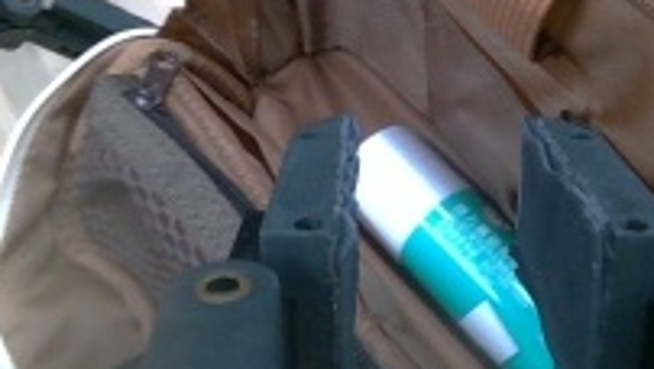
| camera range to the spot at (600, 76) (centimeters) | 9.9 |
| lens-to-spot at (328, 50) distance (centimeters) | 20.5 |
| more remote of the spot at (221, 144) and the spot at (636, 43) | spot at (221, 144) |
